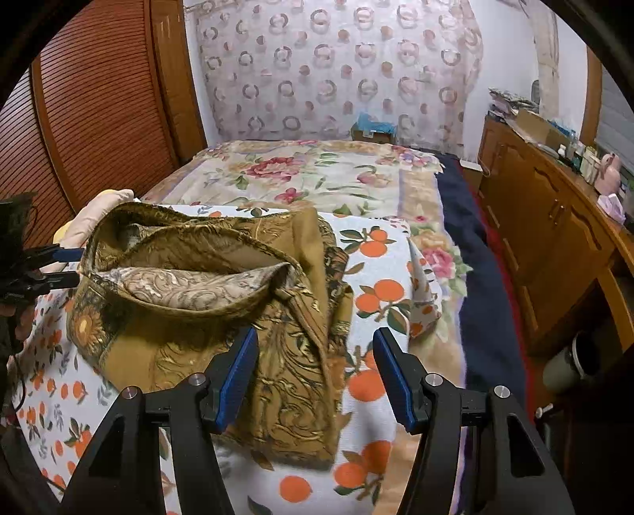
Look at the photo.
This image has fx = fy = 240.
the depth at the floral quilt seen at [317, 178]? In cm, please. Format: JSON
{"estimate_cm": 94.9}

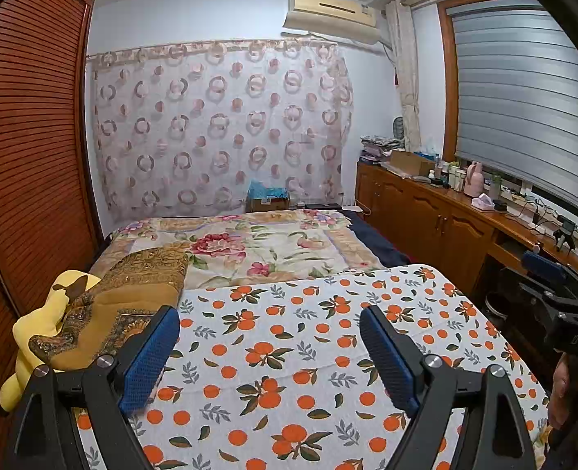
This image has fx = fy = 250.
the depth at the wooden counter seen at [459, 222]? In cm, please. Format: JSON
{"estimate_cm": 125.2}

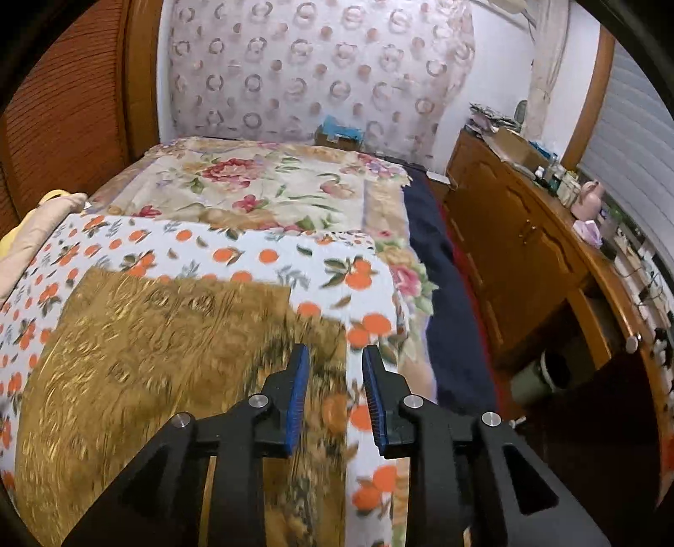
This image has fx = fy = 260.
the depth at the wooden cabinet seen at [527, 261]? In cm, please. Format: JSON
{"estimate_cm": 94.2}

